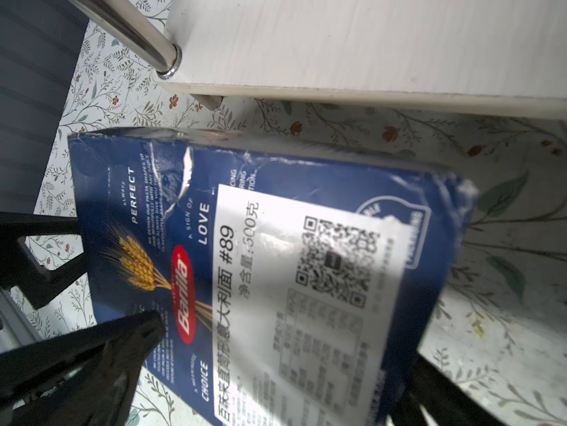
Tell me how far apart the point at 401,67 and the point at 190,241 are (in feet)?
0.444

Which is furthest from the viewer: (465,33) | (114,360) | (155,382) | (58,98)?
(58,98)

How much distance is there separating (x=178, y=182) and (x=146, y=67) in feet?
1.049

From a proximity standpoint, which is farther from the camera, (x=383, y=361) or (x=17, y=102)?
(x=17, y=102)

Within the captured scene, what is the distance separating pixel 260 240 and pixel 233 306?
0.031 meters

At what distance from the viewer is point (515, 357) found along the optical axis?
0.155 m

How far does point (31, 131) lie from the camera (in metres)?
0.401

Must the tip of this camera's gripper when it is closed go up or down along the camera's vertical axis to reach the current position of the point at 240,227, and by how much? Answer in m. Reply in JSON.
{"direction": "up", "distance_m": 0.044}

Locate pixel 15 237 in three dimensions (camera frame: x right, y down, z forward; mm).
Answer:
(-162, 14, 127)

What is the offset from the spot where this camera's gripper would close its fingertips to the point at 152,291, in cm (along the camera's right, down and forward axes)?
(-6.1, -0.8, 3.0)

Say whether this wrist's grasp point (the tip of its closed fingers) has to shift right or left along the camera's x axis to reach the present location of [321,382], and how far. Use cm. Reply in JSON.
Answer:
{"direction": "right", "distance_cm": 2.3}

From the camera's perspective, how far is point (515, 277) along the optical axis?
0.158m

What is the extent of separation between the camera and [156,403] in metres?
0.244

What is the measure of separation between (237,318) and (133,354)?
39 mm

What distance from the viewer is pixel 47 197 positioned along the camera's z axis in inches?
14.91

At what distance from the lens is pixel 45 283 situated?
0.479 ft

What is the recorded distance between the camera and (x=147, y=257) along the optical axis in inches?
4.76

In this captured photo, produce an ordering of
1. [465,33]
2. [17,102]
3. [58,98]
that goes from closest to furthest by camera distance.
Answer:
[465,33]
[17,102]
[58,98]

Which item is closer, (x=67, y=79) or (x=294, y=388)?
(x=294, y=388)

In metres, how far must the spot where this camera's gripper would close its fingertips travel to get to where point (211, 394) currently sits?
0.046

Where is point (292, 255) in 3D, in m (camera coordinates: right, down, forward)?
(0.002, 0.013, 0.077)

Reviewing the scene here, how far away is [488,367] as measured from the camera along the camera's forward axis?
158 mm

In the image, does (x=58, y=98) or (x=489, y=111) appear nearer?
(x=489, y=111)

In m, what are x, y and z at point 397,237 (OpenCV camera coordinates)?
(0.028, 0.006, 0.064)

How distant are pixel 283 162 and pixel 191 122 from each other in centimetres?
24.2

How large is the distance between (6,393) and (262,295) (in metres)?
0.080

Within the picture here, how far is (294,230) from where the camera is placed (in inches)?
2.96
